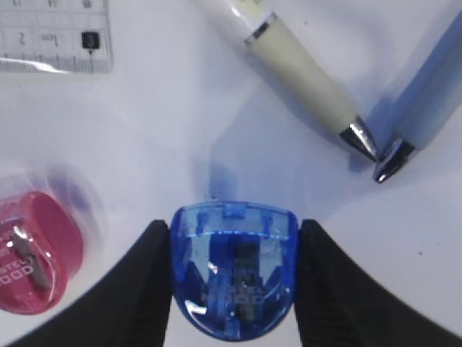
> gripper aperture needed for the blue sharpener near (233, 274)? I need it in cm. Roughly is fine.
Looks like 3 centimeters.
